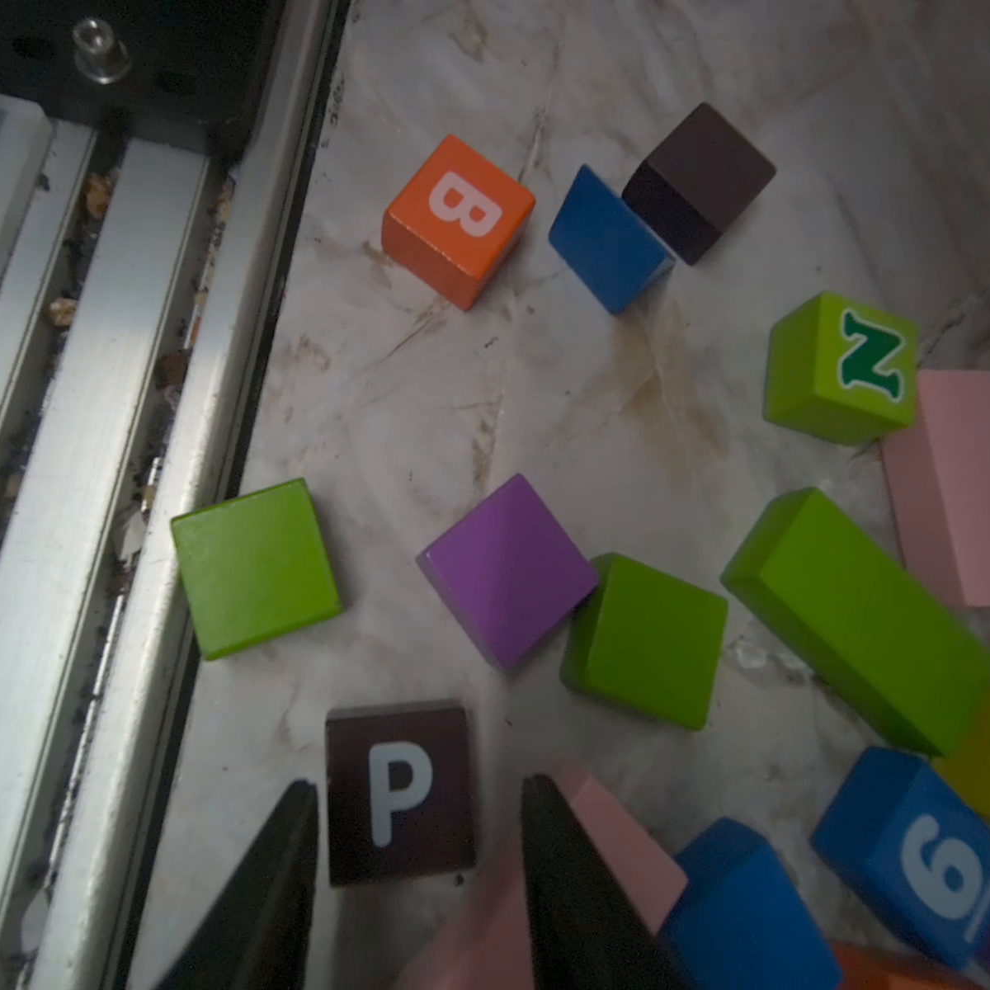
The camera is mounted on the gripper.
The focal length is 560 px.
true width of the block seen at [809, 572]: 1.2 in
